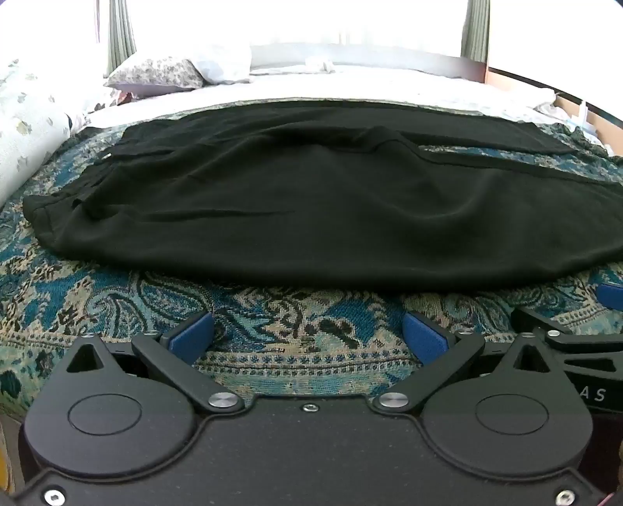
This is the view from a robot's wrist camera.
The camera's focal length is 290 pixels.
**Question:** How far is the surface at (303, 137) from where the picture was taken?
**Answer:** Looks like 33.2 centimeters.

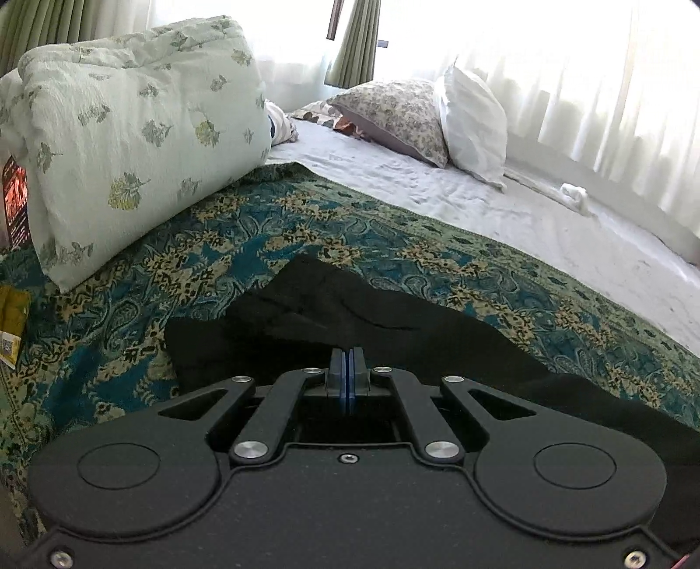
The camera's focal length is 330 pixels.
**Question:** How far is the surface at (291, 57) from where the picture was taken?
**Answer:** Looks like 123.3 centimeters.

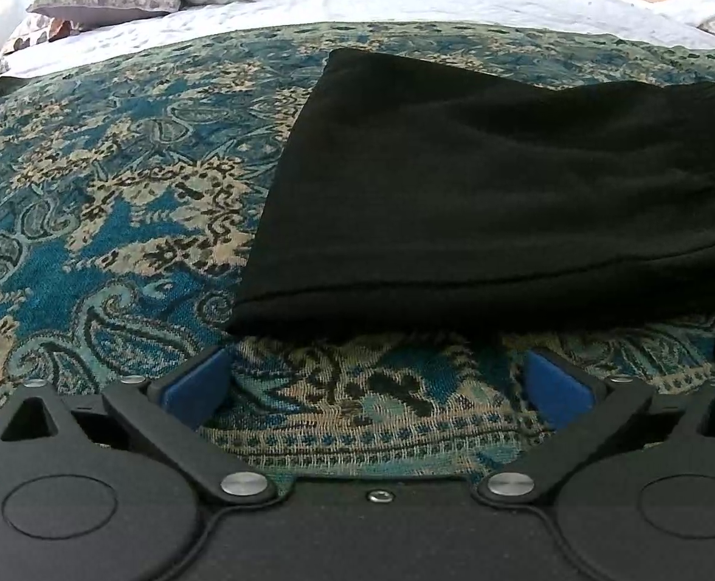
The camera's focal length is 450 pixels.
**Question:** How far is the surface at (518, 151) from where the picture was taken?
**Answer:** Looks like 23.1 centimeters.

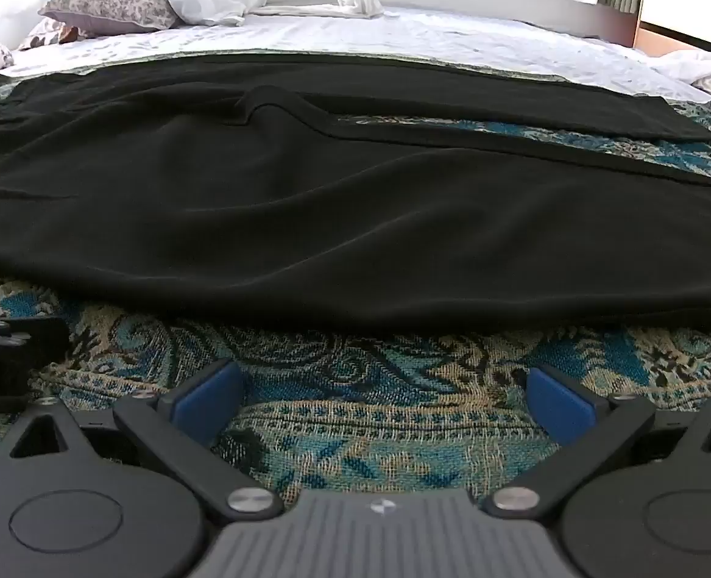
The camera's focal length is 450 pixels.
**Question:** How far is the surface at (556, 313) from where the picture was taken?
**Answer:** Looks like 16.8 centimeters.

